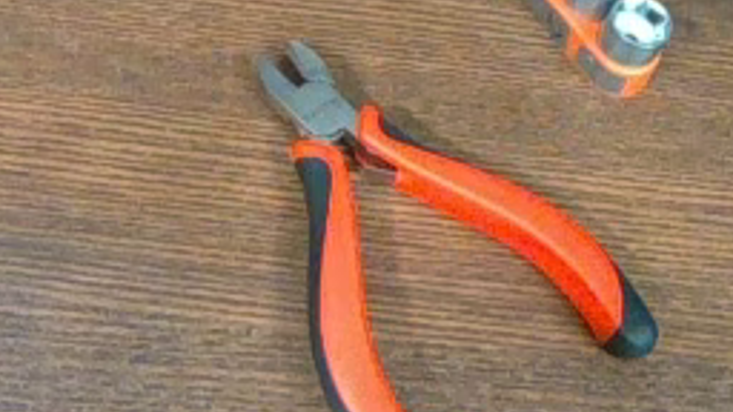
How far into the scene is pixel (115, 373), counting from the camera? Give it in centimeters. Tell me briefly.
Looks like 19.9 centimetres.
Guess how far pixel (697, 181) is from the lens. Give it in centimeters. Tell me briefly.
The depth is 23.0 centimetres.
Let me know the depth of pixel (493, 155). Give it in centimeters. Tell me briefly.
That's 22.9 centimetres.
